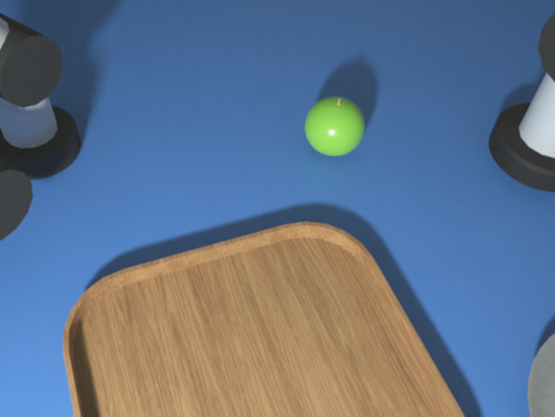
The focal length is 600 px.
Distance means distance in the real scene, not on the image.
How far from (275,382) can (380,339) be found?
0.11m

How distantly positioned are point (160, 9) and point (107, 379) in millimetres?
597

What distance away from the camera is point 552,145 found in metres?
0.70

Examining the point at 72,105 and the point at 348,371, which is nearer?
the point at 348,371

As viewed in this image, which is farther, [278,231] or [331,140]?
[331,140]

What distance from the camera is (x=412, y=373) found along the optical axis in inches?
22.25

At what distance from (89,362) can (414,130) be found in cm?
48.6

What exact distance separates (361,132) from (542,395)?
342 mm

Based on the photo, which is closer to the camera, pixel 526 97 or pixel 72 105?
pixel 72 105

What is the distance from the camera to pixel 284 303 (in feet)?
1.99

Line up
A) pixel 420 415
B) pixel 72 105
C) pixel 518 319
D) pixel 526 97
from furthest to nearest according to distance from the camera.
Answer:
pixel 526 97
pixel 72 105
pixel 518 319
pixel 420 415

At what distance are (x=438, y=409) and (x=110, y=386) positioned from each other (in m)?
0.30

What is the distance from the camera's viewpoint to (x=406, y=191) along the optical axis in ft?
2.34

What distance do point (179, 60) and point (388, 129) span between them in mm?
309

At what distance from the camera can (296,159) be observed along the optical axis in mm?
736

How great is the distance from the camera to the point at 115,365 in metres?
0.55

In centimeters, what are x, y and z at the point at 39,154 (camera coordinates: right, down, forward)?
(-26.7, -6.0, 66.9)

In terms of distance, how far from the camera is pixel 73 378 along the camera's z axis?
1.715ft

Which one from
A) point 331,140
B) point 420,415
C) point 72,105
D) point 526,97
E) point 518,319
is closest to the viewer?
point 420,415

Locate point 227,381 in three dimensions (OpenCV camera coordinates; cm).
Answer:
(-4.6, 15.9, 55.0)

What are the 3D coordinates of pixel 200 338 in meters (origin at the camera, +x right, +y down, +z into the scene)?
(-0.074, 0.125, 0.575)

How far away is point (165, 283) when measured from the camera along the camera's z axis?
0.61 meters

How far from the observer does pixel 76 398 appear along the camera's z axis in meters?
0.51
